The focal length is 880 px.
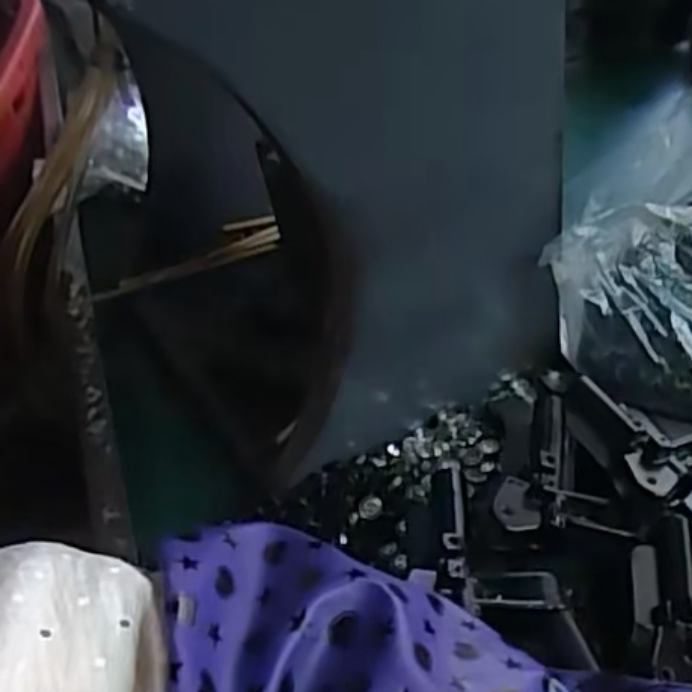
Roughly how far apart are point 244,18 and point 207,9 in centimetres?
1.7

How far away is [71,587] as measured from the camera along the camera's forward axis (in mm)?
248

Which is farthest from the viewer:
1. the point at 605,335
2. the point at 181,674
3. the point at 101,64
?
the point at 101,64

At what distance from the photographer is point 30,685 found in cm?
22.6

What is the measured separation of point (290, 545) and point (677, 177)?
0.306 m

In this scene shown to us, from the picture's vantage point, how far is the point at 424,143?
1.639 feet

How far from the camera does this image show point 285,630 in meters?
0.250

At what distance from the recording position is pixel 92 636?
0.795 ft

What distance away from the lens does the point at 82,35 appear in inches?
43.88

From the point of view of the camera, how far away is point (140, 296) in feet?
2.092

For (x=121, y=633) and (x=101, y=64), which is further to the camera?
(x=101, y=64)

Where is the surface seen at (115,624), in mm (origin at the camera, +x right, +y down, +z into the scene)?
(-62, 76, 247)

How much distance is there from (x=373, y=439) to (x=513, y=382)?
0.310 ft

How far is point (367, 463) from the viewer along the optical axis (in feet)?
1.576

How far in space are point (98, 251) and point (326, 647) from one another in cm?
60.5

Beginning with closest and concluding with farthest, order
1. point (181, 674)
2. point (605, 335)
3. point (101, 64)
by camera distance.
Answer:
point (181, 674)
point (605, 335)
point (101, 64)

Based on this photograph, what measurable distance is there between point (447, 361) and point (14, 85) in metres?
0.585

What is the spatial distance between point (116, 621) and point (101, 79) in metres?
0.439

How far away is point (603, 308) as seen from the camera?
0.466m

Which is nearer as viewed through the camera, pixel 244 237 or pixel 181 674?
pixel 181 674

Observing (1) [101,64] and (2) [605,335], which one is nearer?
(2) [605,335]

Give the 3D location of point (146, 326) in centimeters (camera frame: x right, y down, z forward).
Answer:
(-13.6, -1.3, 63.5)

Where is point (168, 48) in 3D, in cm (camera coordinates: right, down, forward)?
(-9.8, -16.7, 51.8)
